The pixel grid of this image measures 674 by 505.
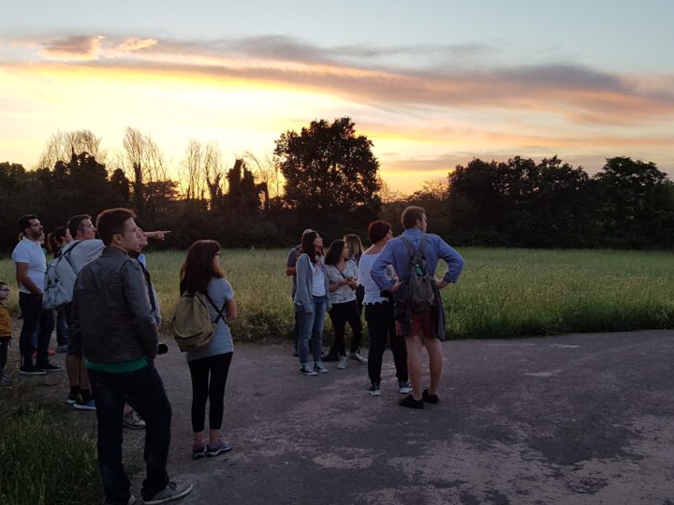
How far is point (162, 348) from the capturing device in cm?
459

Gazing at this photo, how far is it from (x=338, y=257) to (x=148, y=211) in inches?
2057

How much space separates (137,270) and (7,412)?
8.56ft

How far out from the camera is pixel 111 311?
414 centimetres

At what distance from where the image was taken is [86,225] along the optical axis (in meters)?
6.53

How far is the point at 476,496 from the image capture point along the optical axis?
14.8 feet

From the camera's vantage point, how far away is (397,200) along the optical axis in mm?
74752

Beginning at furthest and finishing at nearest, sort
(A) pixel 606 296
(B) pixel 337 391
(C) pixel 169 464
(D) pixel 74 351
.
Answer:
(A) pixel 606 296
(B) pixel 337 391
(D) pixel 74 351
(C) pixel 169 464

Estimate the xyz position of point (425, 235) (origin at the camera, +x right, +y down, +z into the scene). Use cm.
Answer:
(97, -19, 684)

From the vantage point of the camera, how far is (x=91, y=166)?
5777 cm

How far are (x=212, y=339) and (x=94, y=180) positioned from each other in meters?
55.2

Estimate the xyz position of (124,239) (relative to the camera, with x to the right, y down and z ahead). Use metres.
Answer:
(-1.45, -0.09, 4.27)

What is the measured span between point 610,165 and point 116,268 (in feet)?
239

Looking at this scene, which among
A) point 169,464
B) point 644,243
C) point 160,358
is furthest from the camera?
point 644,243

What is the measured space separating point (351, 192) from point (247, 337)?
52.9 m

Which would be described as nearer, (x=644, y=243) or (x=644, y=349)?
(x=644, y=349)

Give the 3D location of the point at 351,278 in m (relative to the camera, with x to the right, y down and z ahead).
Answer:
(0.21, 0.37, 9.05)

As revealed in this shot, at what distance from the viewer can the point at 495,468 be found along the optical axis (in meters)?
5.03

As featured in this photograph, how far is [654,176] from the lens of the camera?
67.4 metres

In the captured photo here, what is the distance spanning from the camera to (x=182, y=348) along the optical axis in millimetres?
5018

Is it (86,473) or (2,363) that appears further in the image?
(2,363)

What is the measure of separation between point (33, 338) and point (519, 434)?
631cm

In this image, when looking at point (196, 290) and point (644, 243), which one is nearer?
point (196, 290)
